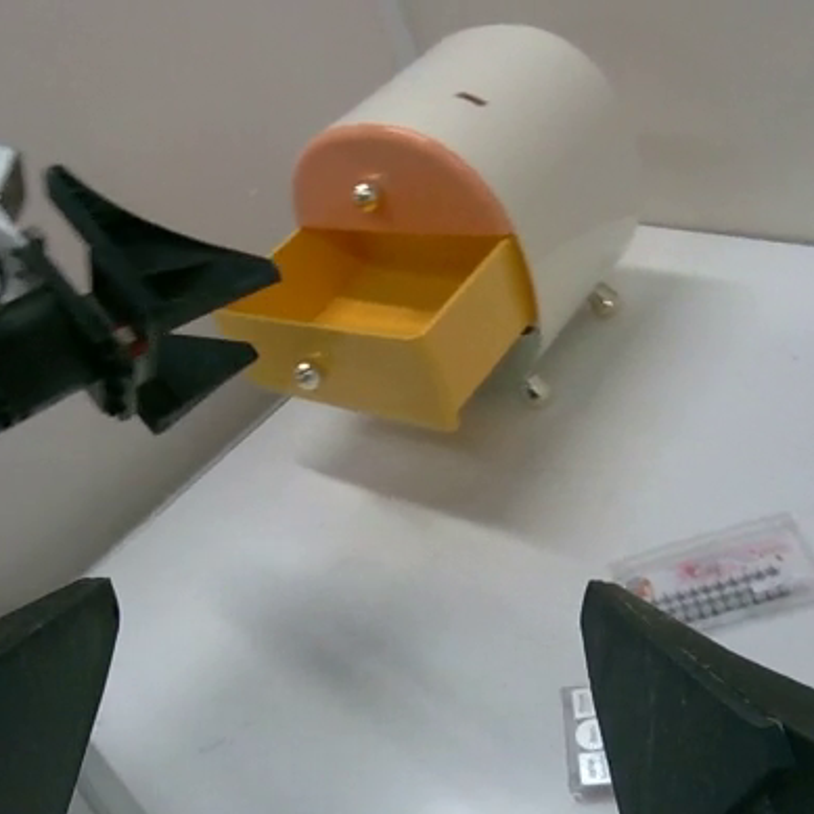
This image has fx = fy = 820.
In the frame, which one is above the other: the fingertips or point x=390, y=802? the fingertips
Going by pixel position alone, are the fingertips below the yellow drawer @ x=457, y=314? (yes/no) yes
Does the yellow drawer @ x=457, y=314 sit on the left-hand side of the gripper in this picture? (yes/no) no
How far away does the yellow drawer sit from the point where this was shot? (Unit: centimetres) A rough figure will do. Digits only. 53
